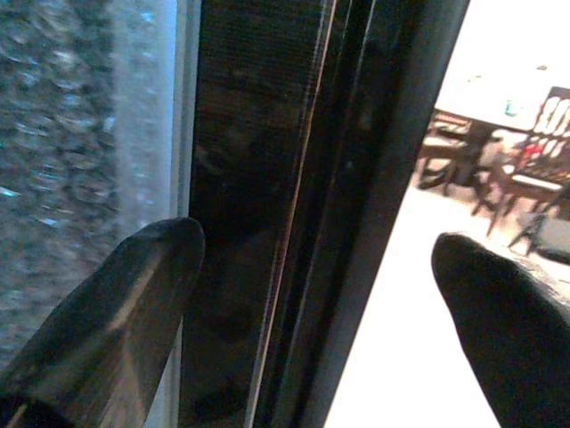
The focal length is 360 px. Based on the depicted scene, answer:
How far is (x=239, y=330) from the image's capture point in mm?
119

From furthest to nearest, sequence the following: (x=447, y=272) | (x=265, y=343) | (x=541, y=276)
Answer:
(x=265, y=343)
(x=447, y=272)
(x=541, y=276)

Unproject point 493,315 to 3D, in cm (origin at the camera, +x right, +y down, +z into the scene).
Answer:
(4.4, 2.2, 7.6)

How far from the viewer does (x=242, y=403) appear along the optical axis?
13.5cm

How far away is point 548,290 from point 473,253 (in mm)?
20

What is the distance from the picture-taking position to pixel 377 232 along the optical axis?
0.362 ft

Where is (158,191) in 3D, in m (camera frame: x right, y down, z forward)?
(-0.038, -0.006, 0.109)

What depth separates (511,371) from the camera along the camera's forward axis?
2.77 inches

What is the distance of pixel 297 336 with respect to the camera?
0.424 ft

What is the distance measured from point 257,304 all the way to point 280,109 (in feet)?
0.205

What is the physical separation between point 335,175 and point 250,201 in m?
0.025

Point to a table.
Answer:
(525, 134)

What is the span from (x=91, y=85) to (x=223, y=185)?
0.043 meters

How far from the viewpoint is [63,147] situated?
0.312ft

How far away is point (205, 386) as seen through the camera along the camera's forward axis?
127 millimetres

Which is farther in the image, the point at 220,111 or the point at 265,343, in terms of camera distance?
the point at 265,343

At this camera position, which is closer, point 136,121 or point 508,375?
point 508,375

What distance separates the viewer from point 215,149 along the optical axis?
9.2 centimetres
